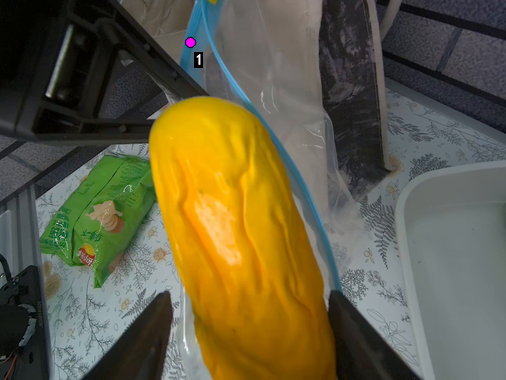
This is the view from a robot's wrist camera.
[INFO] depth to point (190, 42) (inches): 4.7
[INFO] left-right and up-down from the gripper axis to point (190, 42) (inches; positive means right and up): [-1.1, 3.4]
